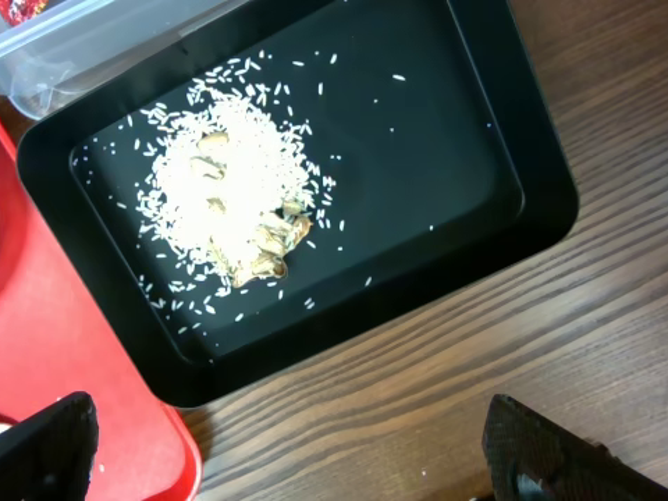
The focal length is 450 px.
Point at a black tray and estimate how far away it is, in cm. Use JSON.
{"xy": [455, 196], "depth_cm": 28.0}
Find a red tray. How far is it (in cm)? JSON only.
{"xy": [29, 348], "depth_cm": 30.8}
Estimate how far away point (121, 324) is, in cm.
27.1
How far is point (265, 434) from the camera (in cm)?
32.1
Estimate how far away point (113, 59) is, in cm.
26.5
